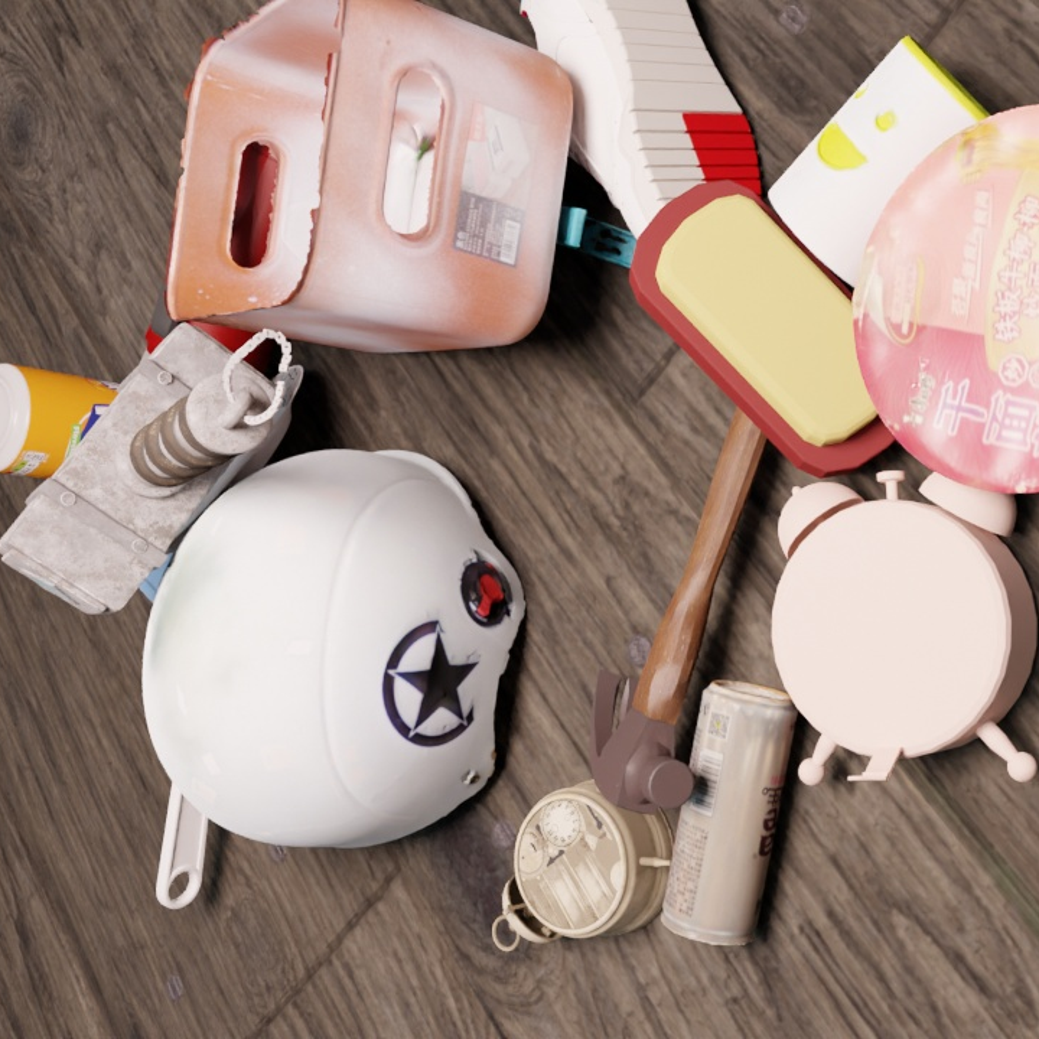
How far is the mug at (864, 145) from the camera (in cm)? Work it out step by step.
Endpoints: (951, 76), (803, 244)
Physical size ≈ 11.7 cm
Apparent size = sqrt((951 - 803)^2 + (244 - 76)^2) = 224 px
Focal length ≈ 1320 px
Depth = focal length * physical size / apparent size = 1320 * 11.7 / 224 = 68.9 cm
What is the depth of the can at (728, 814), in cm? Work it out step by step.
Endpoints: (753, 684), (704, 943)
Physical size ≈ 14.5 cm
Apparent size = sqrt((753 - 704)^2 + (943 - 684)^2) = 264 px
Depth = focal length * physical size / apparent size = 1320 * 14.5 / 264 = 72.5 cm
